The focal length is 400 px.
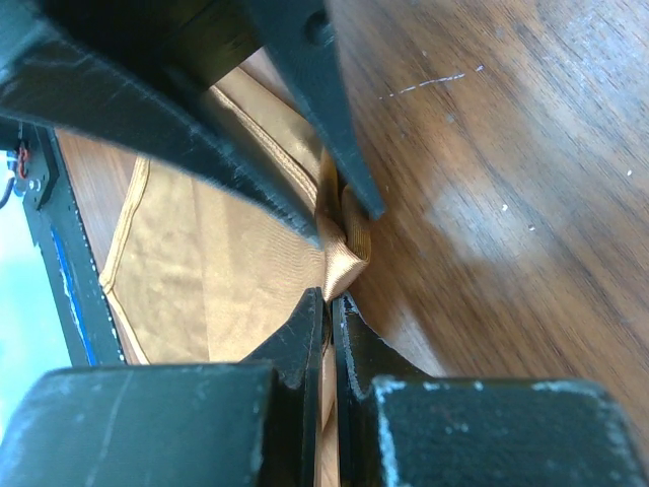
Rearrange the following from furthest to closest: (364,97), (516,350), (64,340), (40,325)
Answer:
(40,325), (64,340), (364,97), (516,350)

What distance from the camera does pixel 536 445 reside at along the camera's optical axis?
3.0 centimetres

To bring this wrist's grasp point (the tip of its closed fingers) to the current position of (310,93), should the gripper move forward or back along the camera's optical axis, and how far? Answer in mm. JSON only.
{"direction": "back", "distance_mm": 39}

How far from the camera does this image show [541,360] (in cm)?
14.0

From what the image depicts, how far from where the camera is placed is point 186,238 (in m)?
0.274

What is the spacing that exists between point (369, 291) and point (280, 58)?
112mm

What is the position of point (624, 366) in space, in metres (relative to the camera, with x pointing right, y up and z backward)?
(0.092, -0.037, -0.125)

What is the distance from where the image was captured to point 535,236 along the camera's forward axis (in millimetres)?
138

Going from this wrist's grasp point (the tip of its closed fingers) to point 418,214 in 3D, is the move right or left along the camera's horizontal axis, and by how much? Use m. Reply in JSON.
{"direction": "right", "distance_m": 0.037}

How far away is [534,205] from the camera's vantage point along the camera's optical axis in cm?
13.8

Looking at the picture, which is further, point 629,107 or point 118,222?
point 118,222

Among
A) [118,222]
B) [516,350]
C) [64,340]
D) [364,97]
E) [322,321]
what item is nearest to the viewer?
[322,321]

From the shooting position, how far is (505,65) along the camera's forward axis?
0.140 m

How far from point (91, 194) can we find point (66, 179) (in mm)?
63

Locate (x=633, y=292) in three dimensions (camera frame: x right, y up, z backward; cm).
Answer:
(9.3, -1.3, -12.2)

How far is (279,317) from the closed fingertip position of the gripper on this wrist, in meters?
0.075

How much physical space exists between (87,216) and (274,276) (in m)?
0.269

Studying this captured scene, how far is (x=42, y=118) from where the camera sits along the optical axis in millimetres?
81

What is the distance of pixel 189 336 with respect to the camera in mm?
280

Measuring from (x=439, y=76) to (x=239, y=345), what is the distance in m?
0.180

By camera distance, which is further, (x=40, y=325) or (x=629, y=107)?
(x=40, y=325)

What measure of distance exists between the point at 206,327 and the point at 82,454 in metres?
0.248

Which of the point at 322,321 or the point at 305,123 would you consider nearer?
the point at 322,321

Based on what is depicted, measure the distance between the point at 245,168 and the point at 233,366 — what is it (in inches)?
3.73

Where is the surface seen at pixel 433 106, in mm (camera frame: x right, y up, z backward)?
(40, 57, -158)

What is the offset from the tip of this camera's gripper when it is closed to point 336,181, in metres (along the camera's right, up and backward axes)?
(0.003, 0.047, -0.021)

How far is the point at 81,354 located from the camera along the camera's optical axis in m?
0.403
